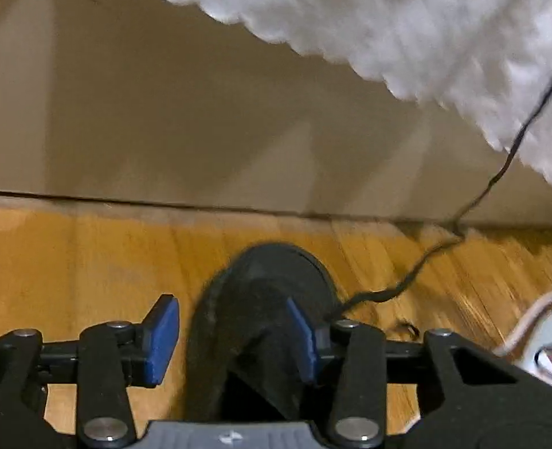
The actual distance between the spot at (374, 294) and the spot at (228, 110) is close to 9 in.
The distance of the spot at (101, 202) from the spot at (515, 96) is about 17 in.
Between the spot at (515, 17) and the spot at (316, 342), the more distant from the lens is the spot at (515, 17).
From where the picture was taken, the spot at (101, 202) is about 14 in away.
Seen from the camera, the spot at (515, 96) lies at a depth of 15 in.
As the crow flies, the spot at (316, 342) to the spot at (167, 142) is 11 in.
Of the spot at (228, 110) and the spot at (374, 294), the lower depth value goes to the spot at (228, 110).
